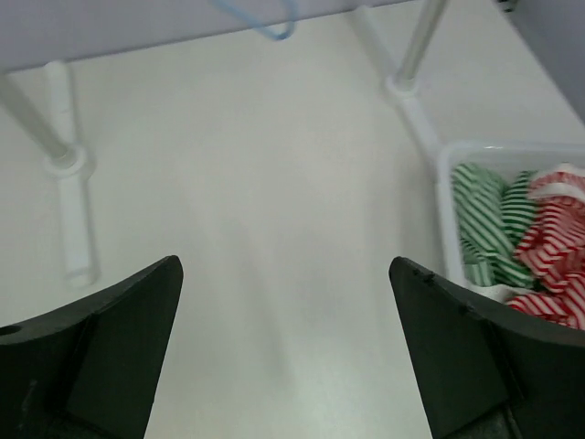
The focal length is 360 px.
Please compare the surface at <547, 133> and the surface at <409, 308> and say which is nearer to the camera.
surface at <409, 308>
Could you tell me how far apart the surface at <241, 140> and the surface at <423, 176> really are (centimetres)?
28.7
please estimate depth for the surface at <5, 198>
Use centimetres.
49.5
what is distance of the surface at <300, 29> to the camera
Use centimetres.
66.3
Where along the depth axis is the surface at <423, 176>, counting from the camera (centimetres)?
54.5
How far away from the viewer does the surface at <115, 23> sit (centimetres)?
54.5
